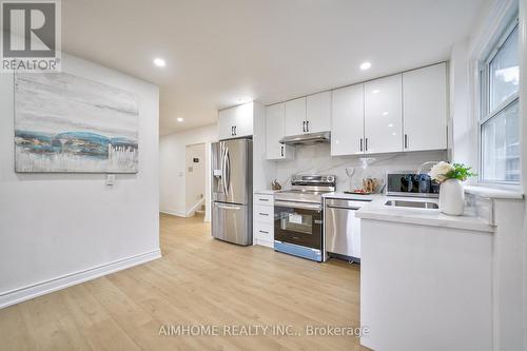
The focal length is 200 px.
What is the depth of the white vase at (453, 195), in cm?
129.5
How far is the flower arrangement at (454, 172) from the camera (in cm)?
134.6
